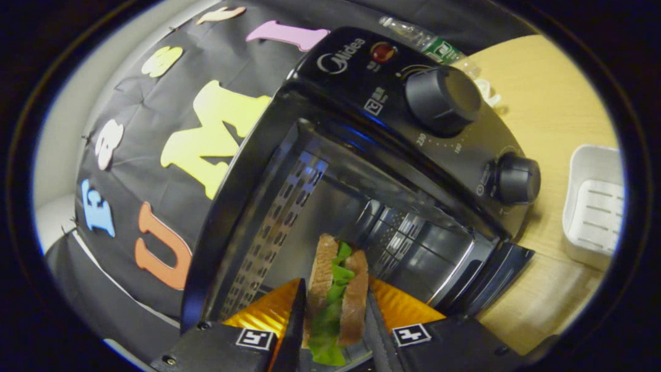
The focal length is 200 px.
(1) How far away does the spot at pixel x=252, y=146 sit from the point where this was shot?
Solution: ~7.8 centimeters.
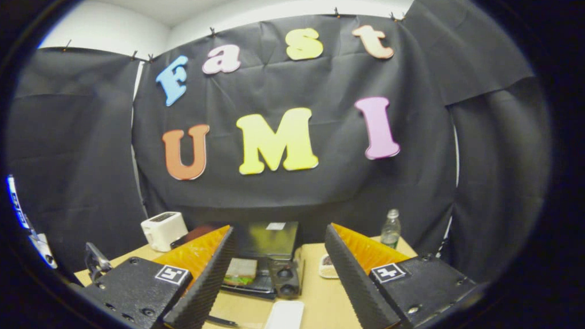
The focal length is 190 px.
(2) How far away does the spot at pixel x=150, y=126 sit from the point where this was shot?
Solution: ~77.2 centimeters.
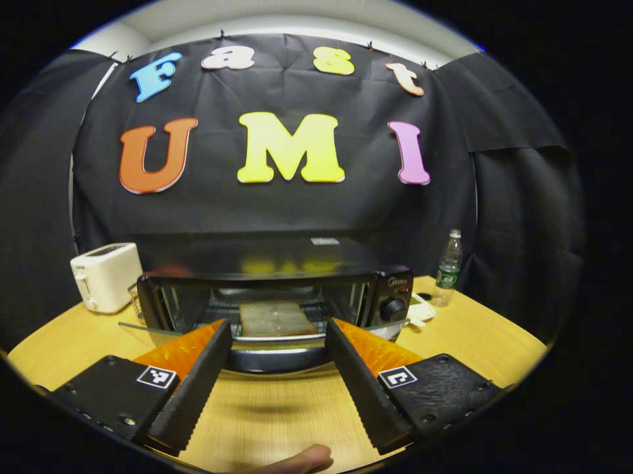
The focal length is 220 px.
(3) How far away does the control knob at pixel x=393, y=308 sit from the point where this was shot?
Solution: ~22.6 centimeters.
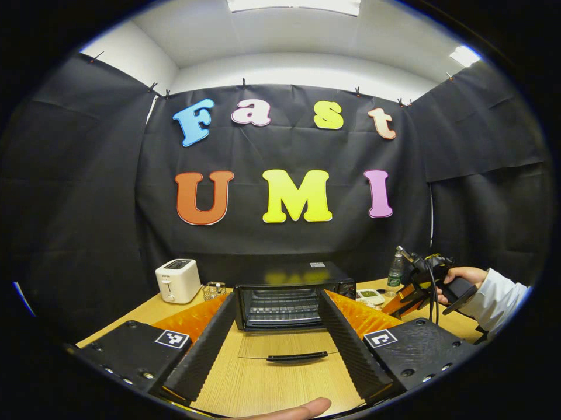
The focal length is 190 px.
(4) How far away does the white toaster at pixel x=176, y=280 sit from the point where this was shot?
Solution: ~53.9 centimeters.
